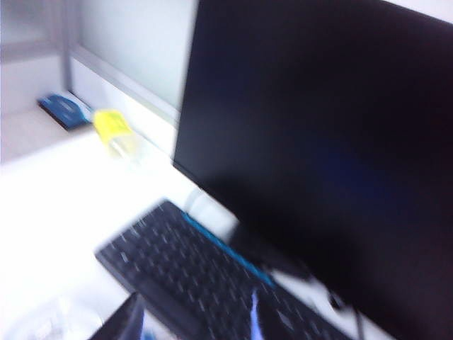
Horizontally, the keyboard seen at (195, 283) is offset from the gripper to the left.
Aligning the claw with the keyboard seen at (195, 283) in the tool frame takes 4.5cm left and 29.3cm down.
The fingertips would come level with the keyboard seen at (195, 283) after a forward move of 23.9cm.
